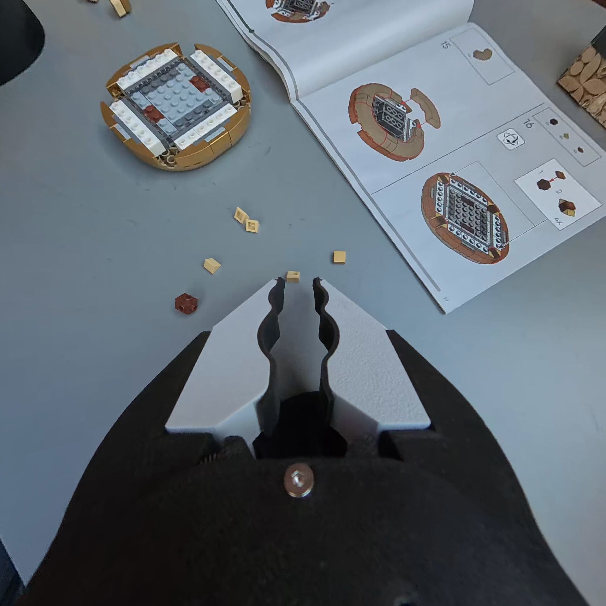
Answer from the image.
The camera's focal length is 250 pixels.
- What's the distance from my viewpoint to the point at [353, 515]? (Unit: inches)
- about 1.8 inches
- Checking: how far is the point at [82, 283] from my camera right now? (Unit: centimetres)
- about 16.7 centimetres
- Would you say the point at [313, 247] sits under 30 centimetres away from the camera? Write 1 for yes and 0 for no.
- 1
